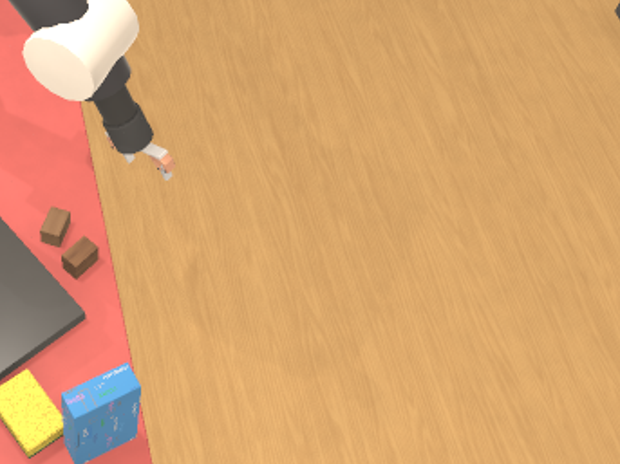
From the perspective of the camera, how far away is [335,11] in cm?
290.3

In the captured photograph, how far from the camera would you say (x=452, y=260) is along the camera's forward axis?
2.540 meters

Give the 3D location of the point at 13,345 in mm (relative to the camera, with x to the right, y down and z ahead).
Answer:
(-406, 158, 1415)

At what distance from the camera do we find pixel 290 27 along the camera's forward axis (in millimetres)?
2844

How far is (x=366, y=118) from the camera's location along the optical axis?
2723 millimetres

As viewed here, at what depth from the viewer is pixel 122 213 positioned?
244.8cm

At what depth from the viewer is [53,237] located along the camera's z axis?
4.957ft

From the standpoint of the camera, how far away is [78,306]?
146.4 centimetres

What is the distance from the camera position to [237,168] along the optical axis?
2.573 meters

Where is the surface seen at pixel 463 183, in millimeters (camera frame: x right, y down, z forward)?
(376, -122, 2666)

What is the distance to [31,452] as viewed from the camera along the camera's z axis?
134.9cm
